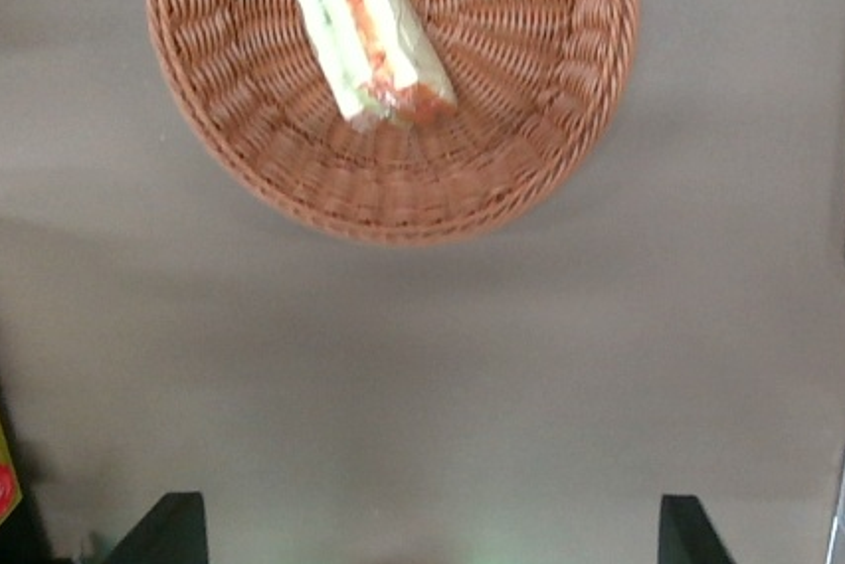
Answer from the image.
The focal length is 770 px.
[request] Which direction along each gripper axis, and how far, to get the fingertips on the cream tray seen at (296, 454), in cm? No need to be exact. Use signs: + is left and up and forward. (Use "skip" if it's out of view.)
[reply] skip
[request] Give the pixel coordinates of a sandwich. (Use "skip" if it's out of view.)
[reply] (363, 12)
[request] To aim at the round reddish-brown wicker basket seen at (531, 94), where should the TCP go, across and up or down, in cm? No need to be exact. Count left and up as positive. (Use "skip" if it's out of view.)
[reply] [-4, 10]
